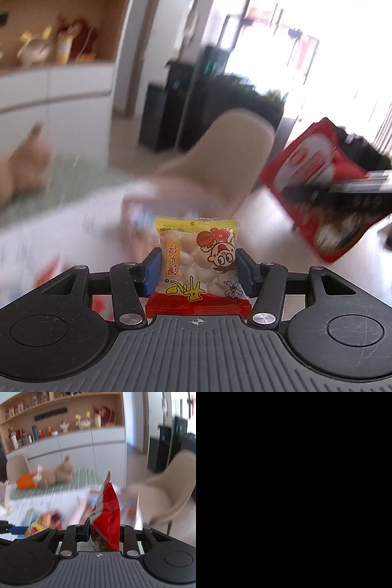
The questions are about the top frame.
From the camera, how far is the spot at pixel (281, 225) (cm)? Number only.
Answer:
185.1
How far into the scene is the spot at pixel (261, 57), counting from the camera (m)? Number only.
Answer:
2.155
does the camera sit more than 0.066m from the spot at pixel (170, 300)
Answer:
yes
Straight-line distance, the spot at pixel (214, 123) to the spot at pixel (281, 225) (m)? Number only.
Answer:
1.152
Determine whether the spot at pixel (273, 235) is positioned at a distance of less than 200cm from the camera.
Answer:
yes
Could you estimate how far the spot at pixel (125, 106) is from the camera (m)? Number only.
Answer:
2.904
